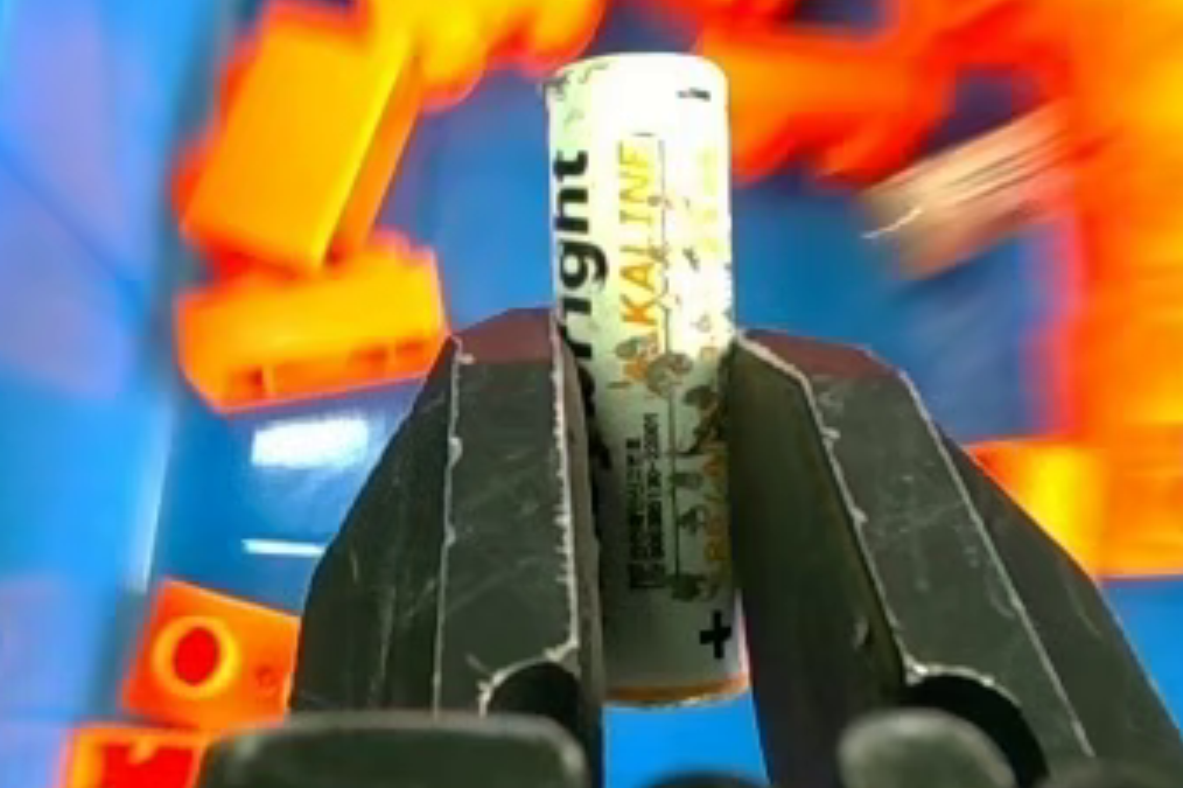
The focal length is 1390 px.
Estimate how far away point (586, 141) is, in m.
0.101
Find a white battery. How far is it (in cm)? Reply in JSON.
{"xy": [638, 124], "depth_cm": 10.0}
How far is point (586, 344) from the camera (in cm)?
10.2
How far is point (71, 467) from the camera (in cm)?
15.3
